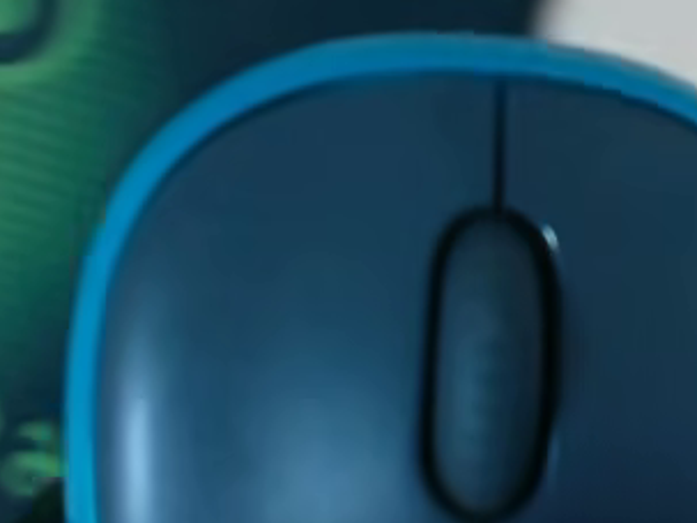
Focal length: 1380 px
need distance pixel <139, 95> to pixel <541, 8>
A) 27 millimetres
B) 46 millimetres
C) 77 millimetres
D) 128 millimetres
C

Depth reading at pixel <541, 8>?
A) 127 millimetres
B) 241 millimetres
C) 67 millimetres
D) 457 millimetres
B

I want to know how far pixel <659, 21> is from pixel <17, 157>.
A) 207 millimetres
B) 123 millimetres
C) 73 millimetres
D) 43 millimetres
B

